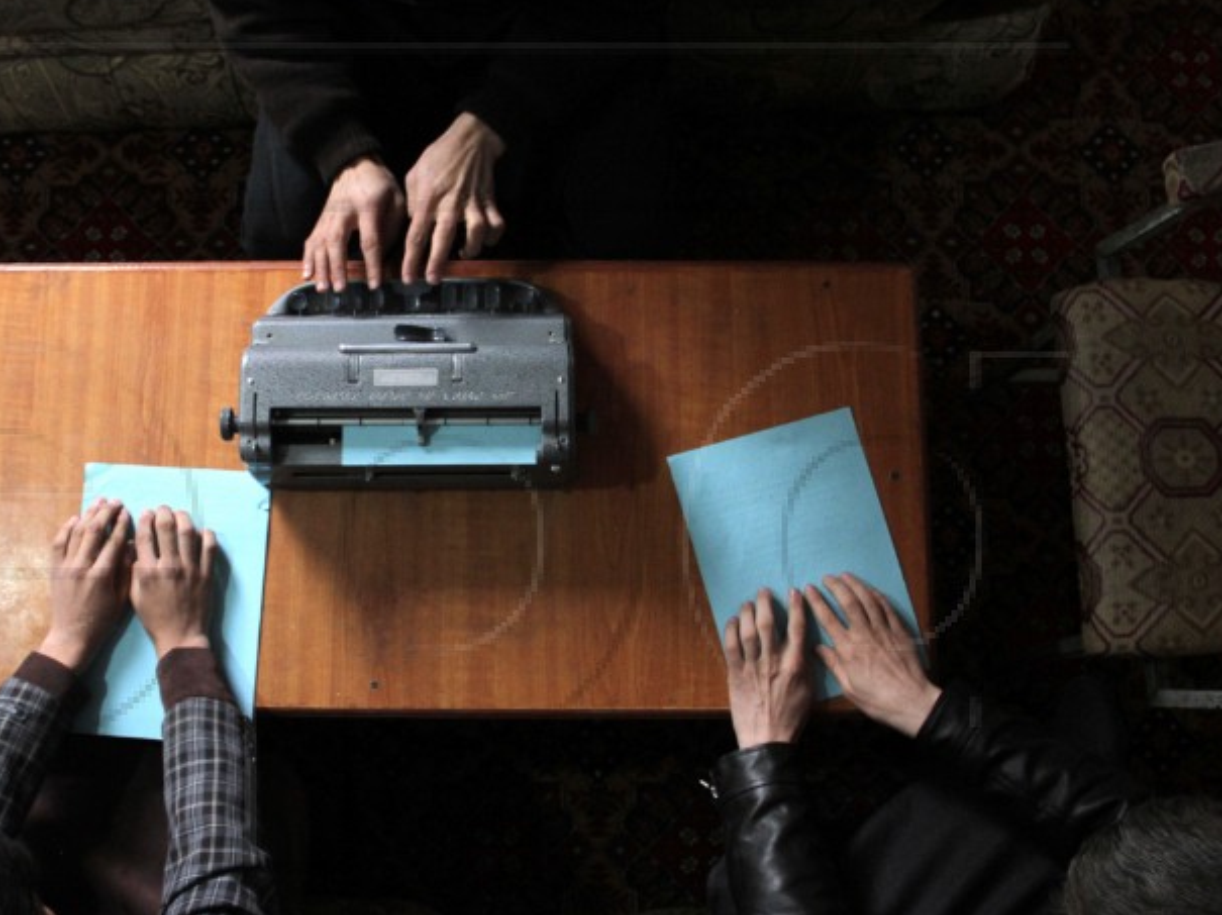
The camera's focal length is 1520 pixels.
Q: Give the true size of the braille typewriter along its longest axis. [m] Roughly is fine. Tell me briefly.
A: About 0.4m.
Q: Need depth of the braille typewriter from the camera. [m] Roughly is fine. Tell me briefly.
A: Roughly 1.6m.
